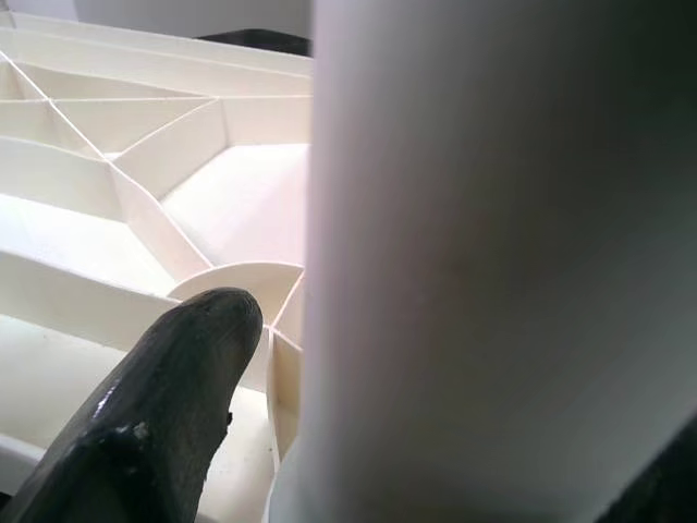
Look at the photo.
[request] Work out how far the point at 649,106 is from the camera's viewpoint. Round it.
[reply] 5 cm
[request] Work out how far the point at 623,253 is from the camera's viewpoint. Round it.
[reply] 6 cm
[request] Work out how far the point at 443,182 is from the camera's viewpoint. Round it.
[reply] 6 cm
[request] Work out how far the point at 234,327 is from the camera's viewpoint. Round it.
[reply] 8 cm
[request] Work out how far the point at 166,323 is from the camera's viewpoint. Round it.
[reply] 8 cm
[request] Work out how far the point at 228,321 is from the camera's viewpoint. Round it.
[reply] 8 cm
